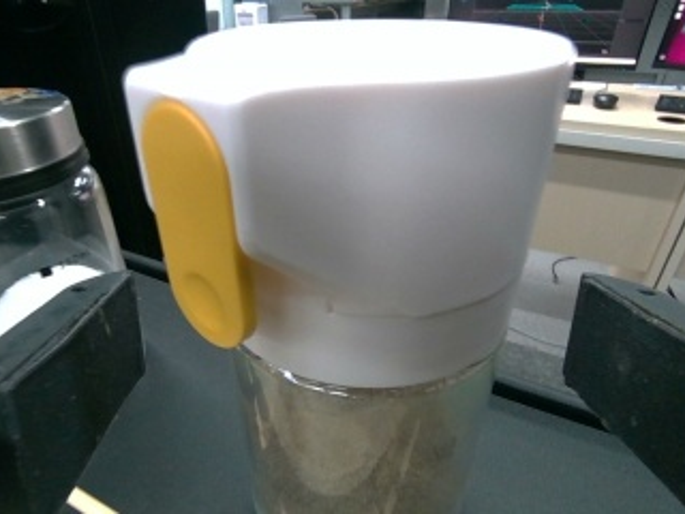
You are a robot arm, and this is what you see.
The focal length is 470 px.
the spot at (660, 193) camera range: 4.5ft
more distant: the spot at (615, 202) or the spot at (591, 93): The spot at (591, 93)
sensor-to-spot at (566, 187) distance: 4.8ft
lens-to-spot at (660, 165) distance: 4.4ft
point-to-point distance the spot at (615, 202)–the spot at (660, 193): 0.4ft
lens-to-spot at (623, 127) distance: 4.4ft
